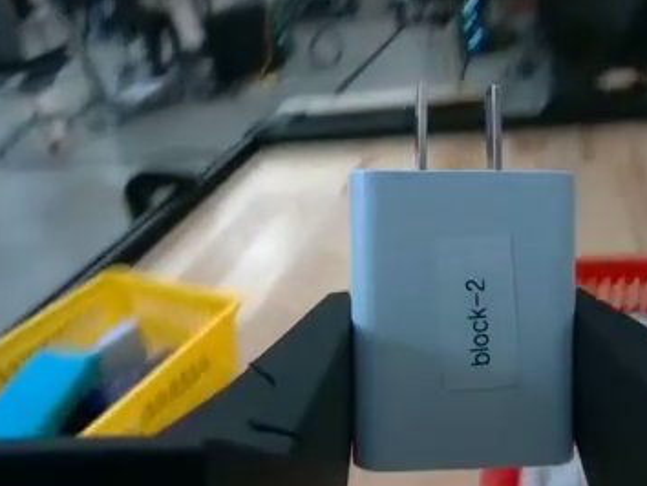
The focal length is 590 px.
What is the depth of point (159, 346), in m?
0.346
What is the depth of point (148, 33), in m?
4.115
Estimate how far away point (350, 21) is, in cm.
549.0
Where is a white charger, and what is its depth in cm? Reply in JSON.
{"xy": [465, 240], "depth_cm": 8.6}
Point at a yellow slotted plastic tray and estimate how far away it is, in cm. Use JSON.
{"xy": [183, 315], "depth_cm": 32.9}
